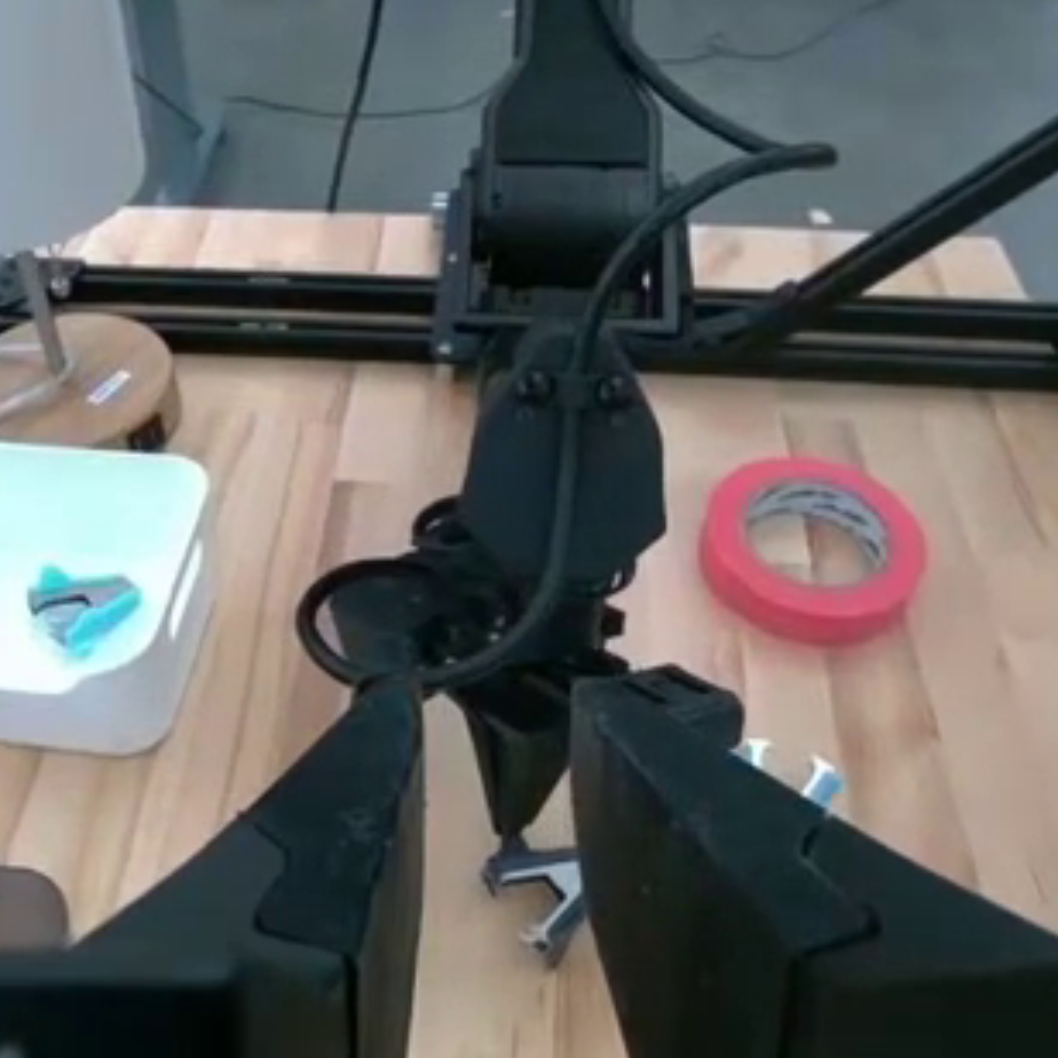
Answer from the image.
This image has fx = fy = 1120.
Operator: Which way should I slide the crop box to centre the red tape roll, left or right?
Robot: right
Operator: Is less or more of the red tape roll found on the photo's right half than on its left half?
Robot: more
